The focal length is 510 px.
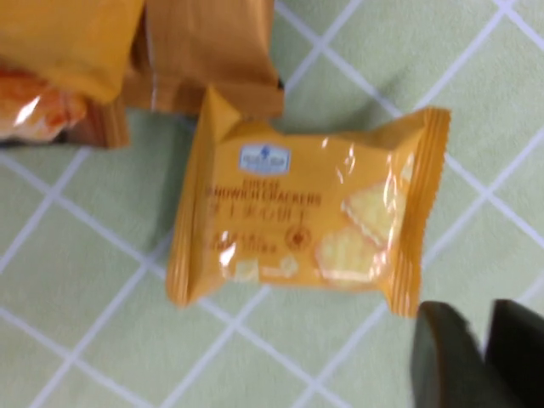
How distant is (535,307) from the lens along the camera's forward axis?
20.3cm

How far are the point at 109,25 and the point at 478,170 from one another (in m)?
0.136

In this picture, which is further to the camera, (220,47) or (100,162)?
(100,162)

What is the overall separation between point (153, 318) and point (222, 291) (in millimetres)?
29

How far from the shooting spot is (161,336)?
0.201 meters

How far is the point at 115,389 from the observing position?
20.4 centimetres

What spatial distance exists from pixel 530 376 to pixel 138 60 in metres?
0.136

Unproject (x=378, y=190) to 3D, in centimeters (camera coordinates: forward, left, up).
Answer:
(16.6, -3.5, 0.7)

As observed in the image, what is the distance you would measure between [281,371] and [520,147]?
0.124m

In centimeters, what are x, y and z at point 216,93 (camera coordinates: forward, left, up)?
(16.6, 1.7, 3.8)

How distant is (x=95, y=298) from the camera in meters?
0.196

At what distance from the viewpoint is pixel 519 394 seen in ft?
0.321

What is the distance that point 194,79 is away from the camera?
0.552 ft

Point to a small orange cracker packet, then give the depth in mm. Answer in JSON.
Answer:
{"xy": [306, 221], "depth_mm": 166}

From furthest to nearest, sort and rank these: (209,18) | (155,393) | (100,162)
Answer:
(155,393) > (100,162) > (209,18)

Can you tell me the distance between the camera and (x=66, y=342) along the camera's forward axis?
19.9cm

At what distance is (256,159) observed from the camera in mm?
162

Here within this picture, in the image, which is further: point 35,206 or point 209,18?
point 35,206
